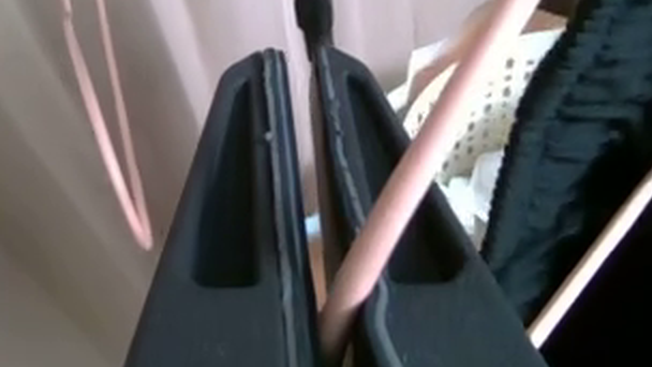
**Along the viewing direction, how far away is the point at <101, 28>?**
About 791 millimeters from the camera.

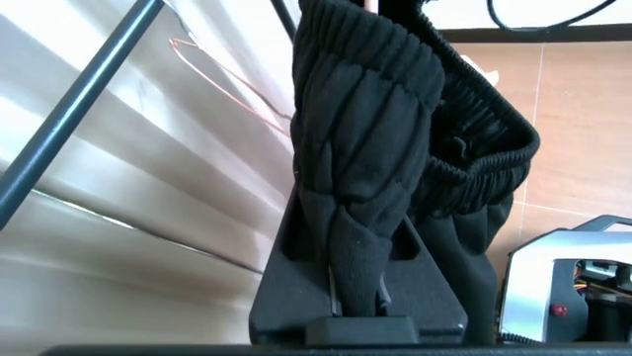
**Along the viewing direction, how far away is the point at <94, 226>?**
About 602 millimeters from the camera.

